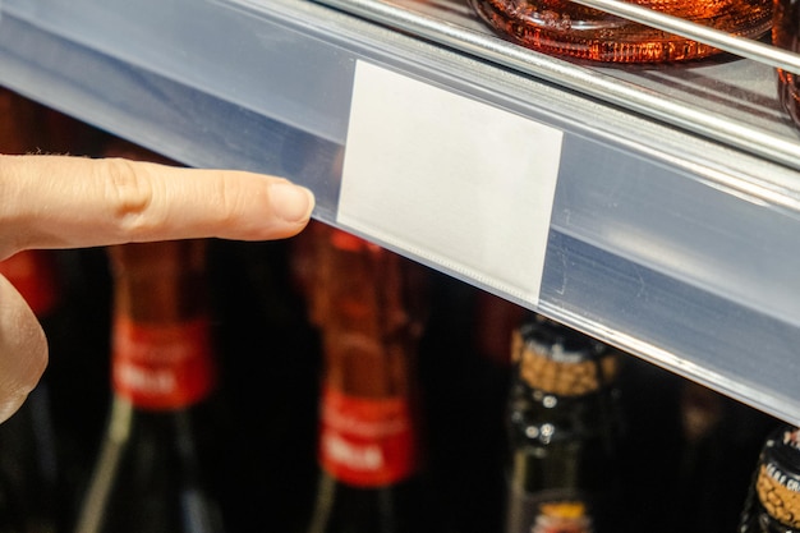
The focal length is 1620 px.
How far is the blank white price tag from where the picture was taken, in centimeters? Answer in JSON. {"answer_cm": 33.2}
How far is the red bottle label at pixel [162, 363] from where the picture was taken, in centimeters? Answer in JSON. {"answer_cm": 54.7}
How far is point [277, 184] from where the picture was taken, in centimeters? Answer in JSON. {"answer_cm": 35.2}
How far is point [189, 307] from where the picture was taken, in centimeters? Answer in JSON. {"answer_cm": 54.4}
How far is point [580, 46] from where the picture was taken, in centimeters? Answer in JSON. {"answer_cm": 34.4}
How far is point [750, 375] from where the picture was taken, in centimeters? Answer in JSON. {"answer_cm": 31.0}
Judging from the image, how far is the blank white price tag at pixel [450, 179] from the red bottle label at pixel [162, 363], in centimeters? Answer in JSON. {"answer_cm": 23.8}
